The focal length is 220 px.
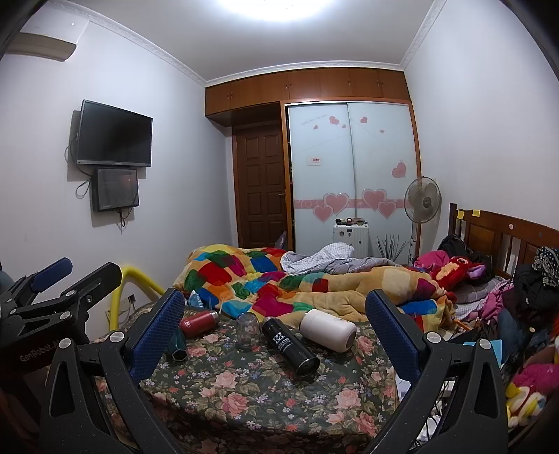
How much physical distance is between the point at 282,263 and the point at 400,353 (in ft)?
4.124

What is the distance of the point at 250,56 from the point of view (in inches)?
70.67

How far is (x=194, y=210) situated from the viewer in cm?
233.3

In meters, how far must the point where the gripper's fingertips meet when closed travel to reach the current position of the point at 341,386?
0.402

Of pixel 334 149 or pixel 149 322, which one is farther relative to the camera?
pixel 334 149

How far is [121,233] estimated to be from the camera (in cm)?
131.4

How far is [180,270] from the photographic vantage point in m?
2.042

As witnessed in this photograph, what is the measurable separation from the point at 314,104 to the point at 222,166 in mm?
1566

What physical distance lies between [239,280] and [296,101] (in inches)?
80.97

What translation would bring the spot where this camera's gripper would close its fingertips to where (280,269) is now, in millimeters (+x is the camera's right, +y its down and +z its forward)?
(46, 198, 1199)

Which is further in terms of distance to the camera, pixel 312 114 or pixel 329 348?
pixel 312 114

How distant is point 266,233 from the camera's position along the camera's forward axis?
3163 mm

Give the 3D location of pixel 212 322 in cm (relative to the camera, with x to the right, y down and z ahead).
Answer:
(-18.3, 27.7, 59.8)

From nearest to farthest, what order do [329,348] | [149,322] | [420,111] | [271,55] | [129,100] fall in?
[149,322], [329,348], [129,100], [420,111], [271,55]

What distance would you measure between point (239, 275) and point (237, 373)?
73.1cm

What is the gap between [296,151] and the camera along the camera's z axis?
2.296 metres

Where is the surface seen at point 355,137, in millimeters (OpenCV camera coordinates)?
(907, -1021, 2085)

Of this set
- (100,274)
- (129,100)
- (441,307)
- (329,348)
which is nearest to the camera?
(100,274)

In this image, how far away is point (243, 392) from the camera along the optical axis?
371mm

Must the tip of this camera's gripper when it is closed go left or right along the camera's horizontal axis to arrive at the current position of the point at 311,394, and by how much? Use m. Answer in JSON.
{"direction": "right", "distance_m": 0.079}

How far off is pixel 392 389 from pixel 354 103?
2539 mm

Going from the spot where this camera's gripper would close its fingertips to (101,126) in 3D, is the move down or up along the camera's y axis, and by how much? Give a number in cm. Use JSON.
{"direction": "up", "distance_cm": 72.9}

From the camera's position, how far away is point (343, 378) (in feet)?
1.248

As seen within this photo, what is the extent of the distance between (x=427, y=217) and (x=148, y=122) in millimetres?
2553

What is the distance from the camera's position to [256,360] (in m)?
0.471

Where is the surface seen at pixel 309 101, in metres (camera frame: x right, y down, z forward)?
(0.415, -1.460, 2.097)

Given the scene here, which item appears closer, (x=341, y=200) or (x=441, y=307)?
(x=441, y=307)
